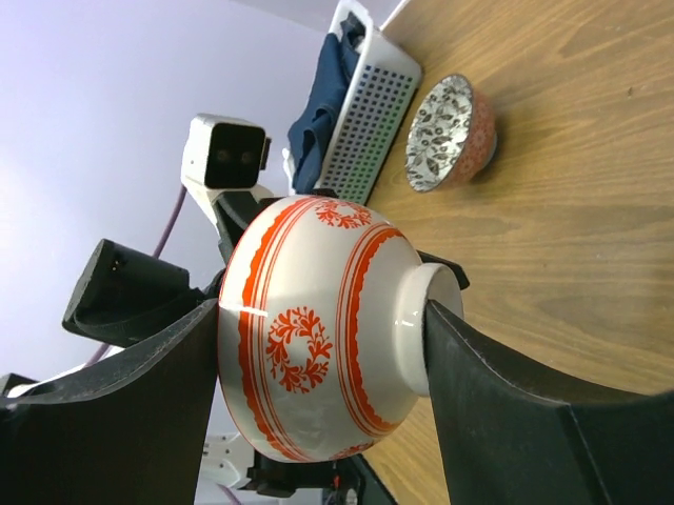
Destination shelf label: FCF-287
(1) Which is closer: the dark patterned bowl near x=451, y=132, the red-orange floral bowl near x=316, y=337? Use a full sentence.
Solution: Of the dark patterned bowl near x=451, y=132 and the red-orange floral bowl near x=316, y=337, the shallower in depth is the red-orange floral bowl.
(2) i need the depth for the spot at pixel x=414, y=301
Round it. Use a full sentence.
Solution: Measured from the camera, the spot at pixel x=414, y=301 is 14 centimetres away.
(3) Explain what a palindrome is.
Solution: A palindrome is a word or phrase that reads the same forwards and backwards, such as "level".
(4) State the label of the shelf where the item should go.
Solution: The item should go to the shelf labelled FCF-287.
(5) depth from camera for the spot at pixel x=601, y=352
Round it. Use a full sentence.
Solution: The estimated depth of the spot at pixel x=601, y=352 from the camera is 27 centimetres.
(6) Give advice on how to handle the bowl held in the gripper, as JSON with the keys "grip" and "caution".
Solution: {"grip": "firm but gentle", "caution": "avoid squeezing too hard or dropping it, as it may break"}
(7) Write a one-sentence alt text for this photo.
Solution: A robot gripper holds a decorated bowl above a wooden surface, with a smaller bowl and a basket in the background.
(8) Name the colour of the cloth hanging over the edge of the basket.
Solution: The cloth is dark blue.
